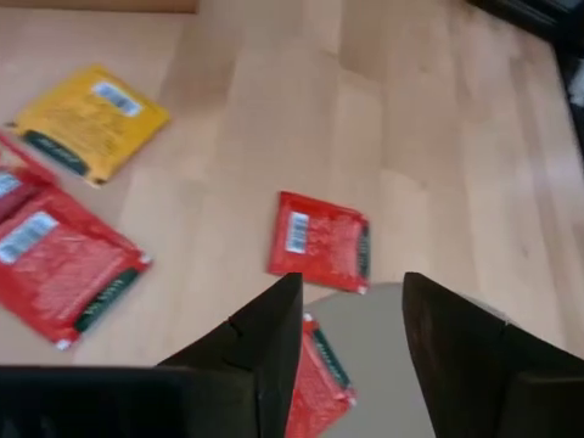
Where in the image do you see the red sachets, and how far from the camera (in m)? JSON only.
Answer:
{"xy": [319, 241], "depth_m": 0.285}

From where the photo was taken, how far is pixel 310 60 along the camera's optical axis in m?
0.362

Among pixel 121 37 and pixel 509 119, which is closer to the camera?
pixel 121 37

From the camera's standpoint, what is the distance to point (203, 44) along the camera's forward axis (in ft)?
1.073

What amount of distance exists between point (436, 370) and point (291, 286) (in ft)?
0.120

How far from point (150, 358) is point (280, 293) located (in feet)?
0.548

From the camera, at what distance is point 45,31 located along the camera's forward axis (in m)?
0.284

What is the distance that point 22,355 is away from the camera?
0.206 metres

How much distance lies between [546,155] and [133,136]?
43.0 cm

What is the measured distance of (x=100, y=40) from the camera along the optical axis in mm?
296

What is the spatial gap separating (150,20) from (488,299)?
358mm

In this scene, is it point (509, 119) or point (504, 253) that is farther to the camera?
point (509, 119)

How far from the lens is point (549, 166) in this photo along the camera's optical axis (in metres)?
0.424

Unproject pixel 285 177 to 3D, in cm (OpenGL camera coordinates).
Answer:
(-0.4, 3.2, -30.2)

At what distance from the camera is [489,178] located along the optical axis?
382 mm

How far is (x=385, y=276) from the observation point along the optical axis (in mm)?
296

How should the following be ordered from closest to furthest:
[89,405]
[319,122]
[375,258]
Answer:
[89,405], [375,258], [319,122]

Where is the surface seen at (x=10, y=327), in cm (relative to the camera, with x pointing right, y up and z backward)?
(-14.4, -5.6, -20.9)
